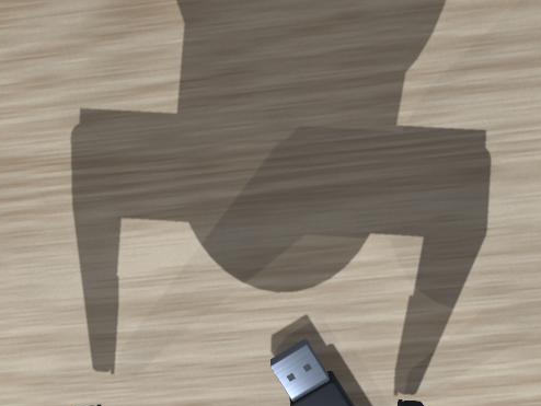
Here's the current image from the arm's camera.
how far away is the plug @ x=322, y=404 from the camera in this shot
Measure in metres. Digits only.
0.124

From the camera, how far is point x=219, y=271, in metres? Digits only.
0.129

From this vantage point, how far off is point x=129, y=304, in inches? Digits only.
5.1

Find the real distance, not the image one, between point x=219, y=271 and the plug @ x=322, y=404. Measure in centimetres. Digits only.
4.5

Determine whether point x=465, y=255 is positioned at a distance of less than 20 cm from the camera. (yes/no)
Yes

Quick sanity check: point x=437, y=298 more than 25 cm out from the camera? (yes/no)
No

